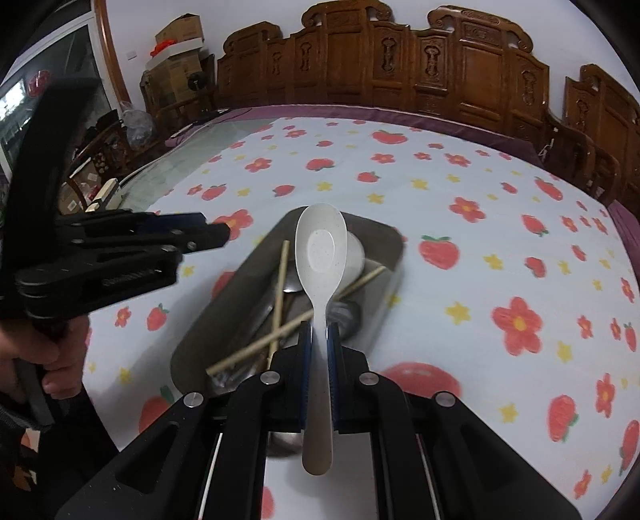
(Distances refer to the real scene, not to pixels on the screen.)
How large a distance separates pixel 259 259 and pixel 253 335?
72mm

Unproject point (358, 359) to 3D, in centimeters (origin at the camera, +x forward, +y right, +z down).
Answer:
(9.6, 1.6, 3.7)

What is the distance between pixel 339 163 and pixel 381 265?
25.0 centimetres

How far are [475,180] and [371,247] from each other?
276 millimetres

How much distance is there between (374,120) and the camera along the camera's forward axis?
87.0 cm

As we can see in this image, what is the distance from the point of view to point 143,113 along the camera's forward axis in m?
1.20

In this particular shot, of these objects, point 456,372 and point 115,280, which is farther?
point 456,372

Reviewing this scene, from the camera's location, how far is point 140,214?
145mm

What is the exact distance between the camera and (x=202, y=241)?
0.15m

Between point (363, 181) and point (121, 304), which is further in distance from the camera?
point (363, 181)

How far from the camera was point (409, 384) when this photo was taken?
0.18 metres

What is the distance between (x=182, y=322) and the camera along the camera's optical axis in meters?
0.24

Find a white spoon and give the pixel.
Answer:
(355,253)

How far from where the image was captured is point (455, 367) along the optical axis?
17.8 centimetres

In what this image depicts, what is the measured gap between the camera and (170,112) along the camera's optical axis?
123.6 cm

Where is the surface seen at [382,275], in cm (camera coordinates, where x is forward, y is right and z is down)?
(24.6, 6.5, 0.6)

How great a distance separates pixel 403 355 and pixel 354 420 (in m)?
0.14

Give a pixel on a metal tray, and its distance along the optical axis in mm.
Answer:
(208,332), 189 mm

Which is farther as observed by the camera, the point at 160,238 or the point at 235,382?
the point at 235,382
